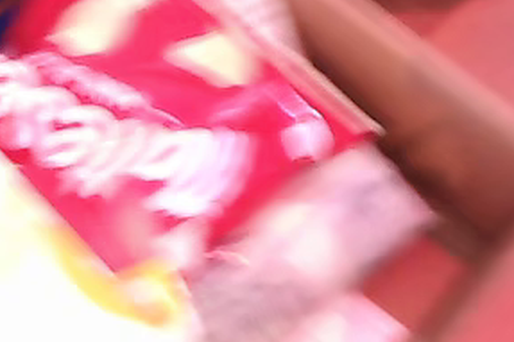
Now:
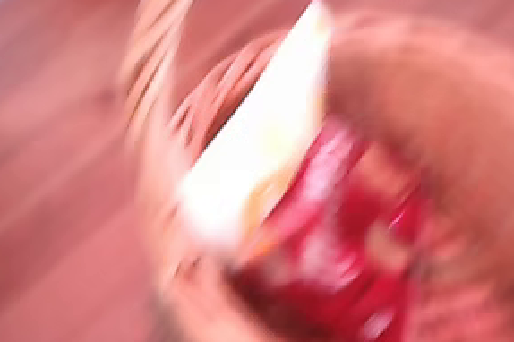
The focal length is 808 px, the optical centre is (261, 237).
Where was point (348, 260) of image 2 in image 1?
out of view
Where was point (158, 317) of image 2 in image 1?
out of view
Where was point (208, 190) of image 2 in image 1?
out of view
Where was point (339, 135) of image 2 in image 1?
out of view
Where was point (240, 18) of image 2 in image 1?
out of view
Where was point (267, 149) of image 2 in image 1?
out of view
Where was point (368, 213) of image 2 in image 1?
out of view
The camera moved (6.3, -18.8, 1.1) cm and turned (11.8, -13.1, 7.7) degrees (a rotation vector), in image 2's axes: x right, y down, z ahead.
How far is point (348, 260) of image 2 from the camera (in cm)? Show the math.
Same point in image 1: out of view, so can't triangulate
Depth ~ 37.4 cm
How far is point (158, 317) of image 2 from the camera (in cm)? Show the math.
Same point in image 1: out of view, so can't triangulate
Depth ~ 44.6 cm
